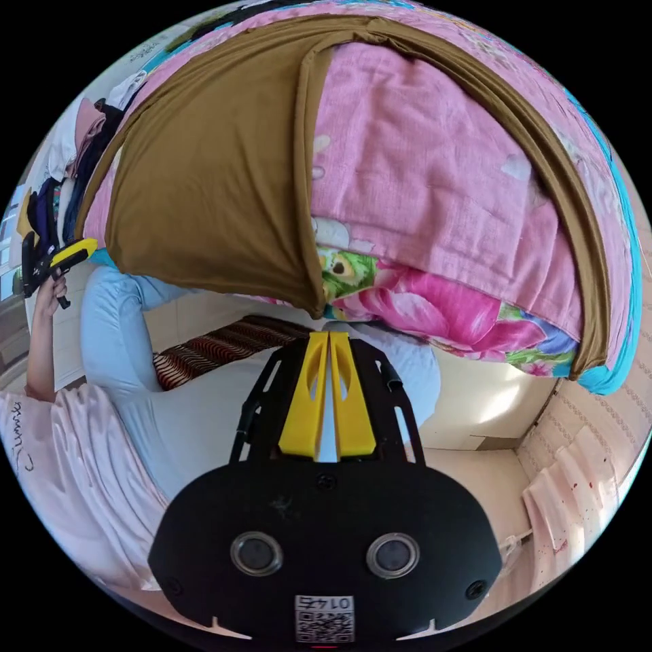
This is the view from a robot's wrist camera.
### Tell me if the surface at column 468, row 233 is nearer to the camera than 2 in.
no

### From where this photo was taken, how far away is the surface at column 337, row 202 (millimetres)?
It's about 128 mm away.

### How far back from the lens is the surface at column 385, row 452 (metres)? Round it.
I'd say 0.06 m.

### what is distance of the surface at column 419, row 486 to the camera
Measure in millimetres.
About 40 mm from the camera.

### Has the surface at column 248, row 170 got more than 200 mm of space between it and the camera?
no

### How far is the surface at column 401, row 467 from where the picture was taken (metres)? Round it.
0.05 m, roughly.

